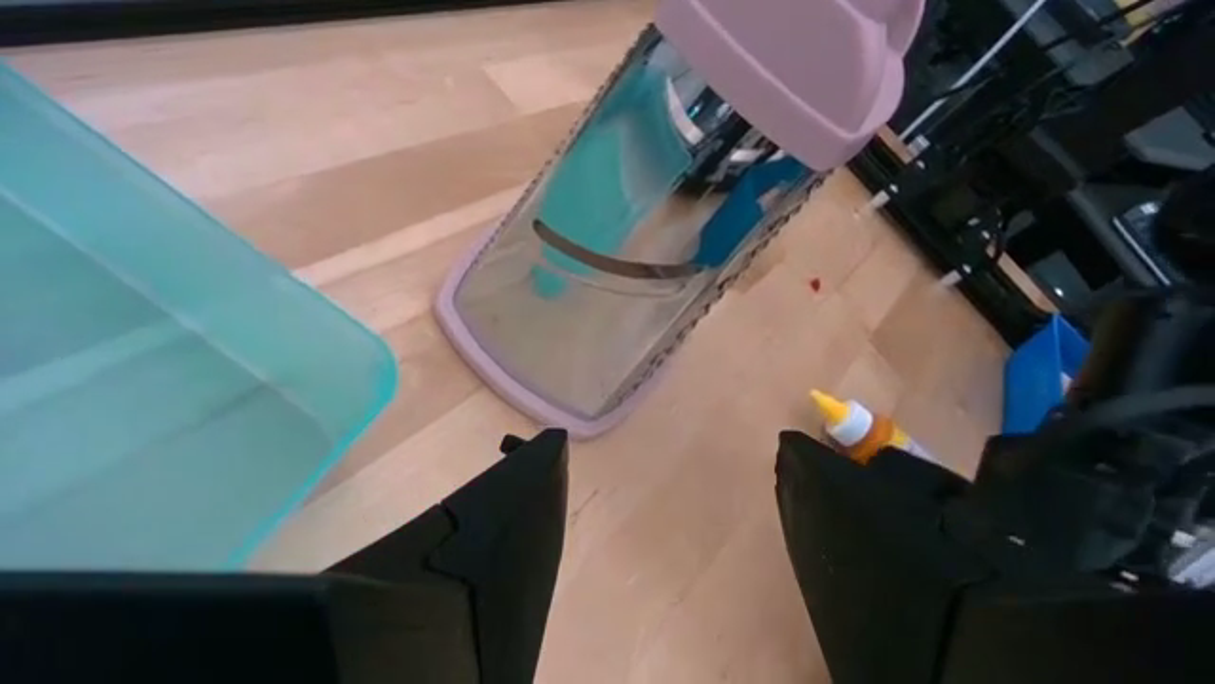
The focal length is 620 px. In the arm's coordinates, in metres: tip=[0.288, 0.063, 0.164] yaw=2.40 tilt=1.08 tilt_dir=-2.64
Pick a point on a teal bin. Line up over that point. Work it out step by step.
Teal bin: pixel (196, 382)
Spot straight below the gripper: (403, 636)
Offset right in the image: about -0.098 m
Offset up in the image: about 0.081 m
Image right, in the arm's axes = (cos(yaw), sin(yaw)) = (cos(2.40), sin(2.40)) = (-0.737, 0.675)
Image up, in the arm's axes = (-sin(yaw), cos(yaw)) = (-0.675, -0.737)
Move = offset right * image right + offset up * image up = -0.098 * (-0.737, 0.675) + 0.081 * (-0.675, -0.737) = (0.018, -0.126) m
New position = tip + move = (0.288, 0.063) + (0.018, -0.126) = (0.306, -0.063) m
Distance to move = sqrt(0.018^2 + (-0.126)^2) = 0.127 m
Lined up already (within 0.02 m)? 0.127 >= 0.02, so no
